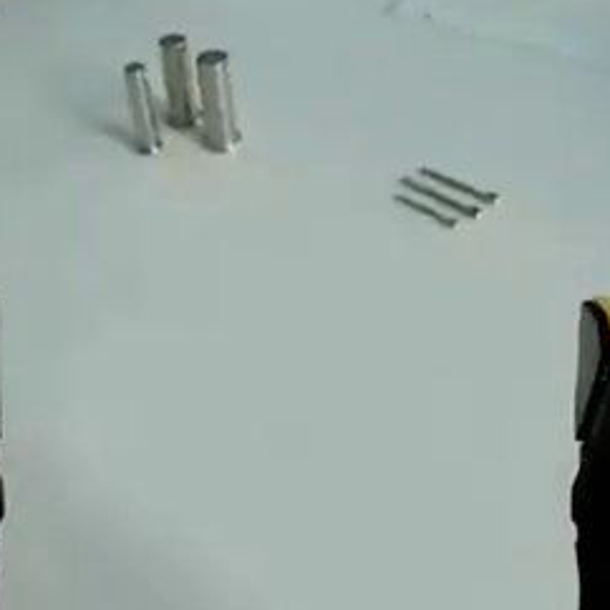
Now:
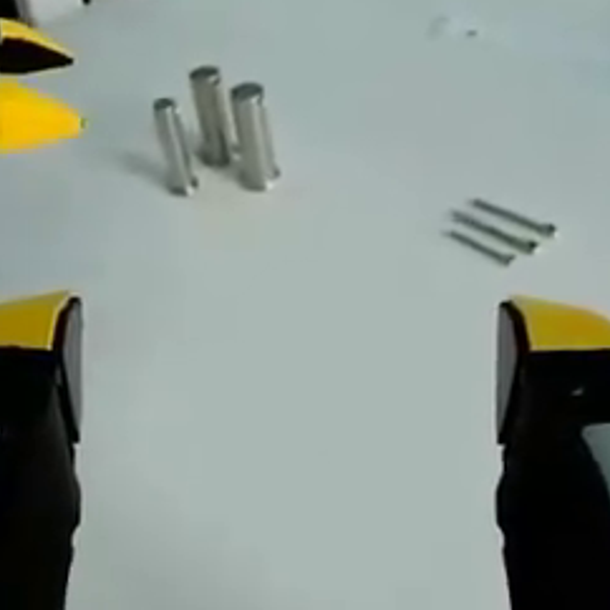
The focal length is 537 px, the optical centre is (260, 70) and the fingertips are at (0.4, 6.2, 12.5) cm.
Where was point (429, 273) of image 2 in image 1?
[380, 238]
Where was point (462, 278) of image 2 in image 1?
[412, 242]
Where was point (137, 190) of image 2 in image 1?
[105, 150]
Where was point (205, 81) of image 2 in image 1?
[173, 48]
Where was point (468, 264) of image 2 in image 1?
[416, 227]
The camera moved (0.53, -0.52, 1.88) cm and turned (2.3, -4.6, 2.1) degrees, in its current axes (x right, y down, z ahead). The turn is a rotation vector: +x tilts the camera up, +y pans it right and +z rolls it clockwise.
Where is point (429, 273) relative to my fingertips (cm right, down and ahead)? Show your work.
In image 1: (380, 238)
Lens distortion: too large to triangulate
Estimated depth ≈ 24.5 cm
Right of the camera ≈ 8.4 cm
Down from the camera ≈ 10.1 cm
From the fingertips = (right, down, depth) − fingertips = (8.4, 10.1, 24.5) − (0.4, 6.2, 12.5) = (8.0, 3.9, 12.0) cm
Is that point where the fingertips would close? no
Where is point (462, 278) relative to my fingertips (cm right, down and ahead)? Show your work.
In image 1: (412, 242)
Lens distortion: too large to triangulate
Estimated depth ≈ 23.7 cm
Right of the camera ≈ 9.9 cm
Down from the camera ≈ 10.2 cm
From the fingertips = (right, down, depth) − fingertips = (9.9, 10.2, 23.7) − (0.4, 6.2, 12.5) = (9.5, 4.0, 11.2) cm
Is that point where the fingertips would close? no
